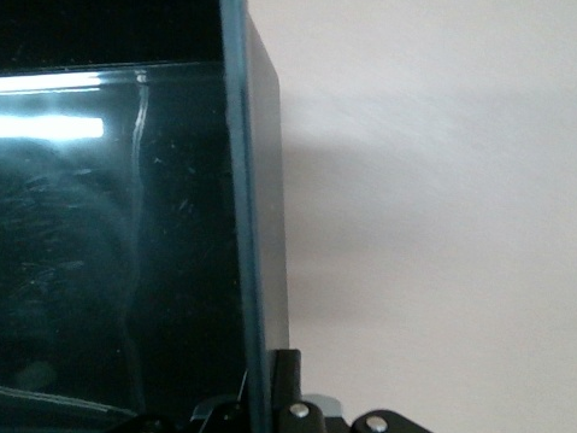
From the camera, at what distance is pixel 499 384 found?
0.978 feet

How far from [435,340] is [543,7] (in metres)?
0.213

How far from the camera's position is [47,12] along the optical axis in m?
0.131

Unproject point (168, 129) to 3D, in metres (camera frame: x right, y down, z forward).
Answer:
(-0.052, -0.038, 0.203)

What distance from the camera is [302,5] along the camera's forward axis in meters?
0.271

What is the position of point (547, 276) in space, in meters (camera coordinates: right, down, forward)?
(0.163, 0.038, 0.286)

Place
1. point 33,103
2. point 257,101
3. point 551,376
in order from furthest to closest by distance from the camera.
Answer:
1. point 551,376
2. point 33,103
3. point 257,101

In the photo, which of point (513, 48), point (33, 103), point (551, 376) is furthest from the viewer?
point (551, 376)

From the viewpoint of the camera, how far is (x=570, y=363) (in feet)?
0.964

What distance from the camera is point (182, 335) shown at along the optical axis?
223 mm

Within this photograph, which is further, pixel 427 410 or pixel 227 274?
pixel 427 410

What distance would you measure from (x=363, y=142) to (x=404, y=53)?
5.8 centimetres

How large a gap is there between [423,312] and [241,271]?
223 mm

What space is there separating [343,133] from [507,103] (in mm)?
100

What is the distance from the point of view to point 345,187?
28.4cm

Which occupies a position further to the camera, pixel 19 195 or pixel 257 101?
pixel 19 195

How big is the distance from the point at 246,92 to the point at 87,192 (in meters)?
0.153

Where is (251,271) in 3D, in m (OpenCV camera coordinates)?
(-0.008, 0.011, 0.097)

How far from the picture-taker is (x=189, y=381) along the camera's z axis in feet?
0.752

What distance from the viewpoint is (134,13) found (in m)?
0.134

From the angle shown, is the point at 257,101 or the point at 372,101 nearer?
the point at 257,101

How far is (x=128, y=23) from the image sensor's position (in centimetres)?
14.3

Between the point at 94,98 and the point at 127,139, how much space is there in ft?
0.072
